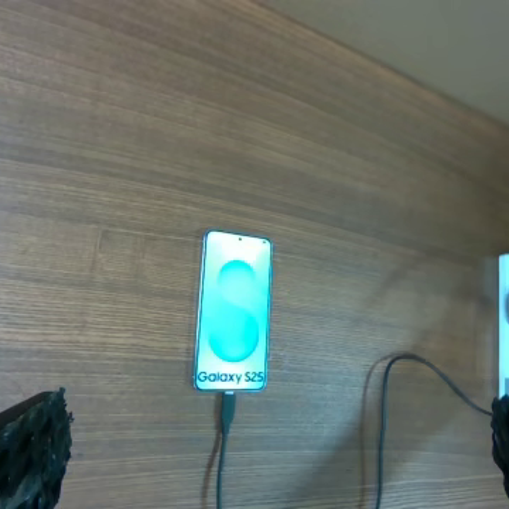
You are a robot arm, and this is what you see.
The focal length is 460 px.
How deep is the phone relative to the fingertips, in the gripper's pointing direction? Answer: Roughly 0.307 metres.
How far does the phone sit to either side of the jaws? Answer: Roughly 0.052 metres to the left.
